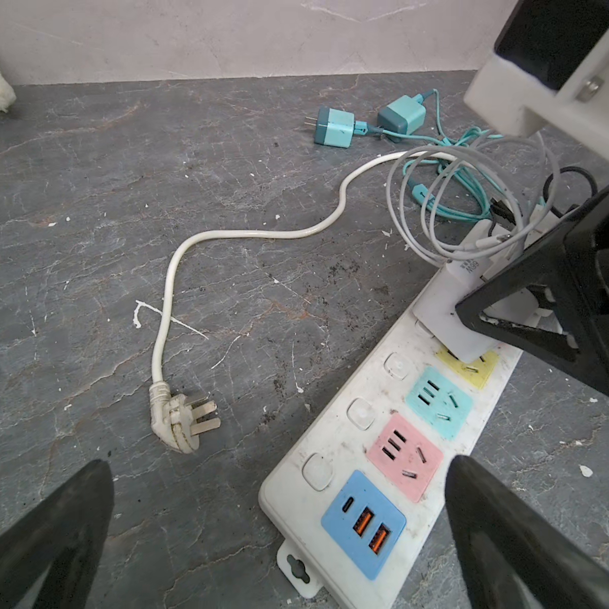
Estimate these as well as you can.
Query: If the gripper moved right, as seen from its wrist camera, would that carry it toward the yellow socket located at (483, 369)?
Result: yes
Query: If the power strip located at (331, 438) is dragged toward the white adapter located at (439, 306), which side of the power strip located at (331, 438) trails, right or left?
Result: left
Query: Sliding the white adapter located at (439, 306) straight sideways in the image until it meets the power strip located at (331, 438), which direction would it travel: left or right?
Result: left
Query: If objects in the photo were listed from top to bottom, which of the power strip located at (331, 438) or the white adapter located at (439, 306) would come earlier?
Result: the white adapter
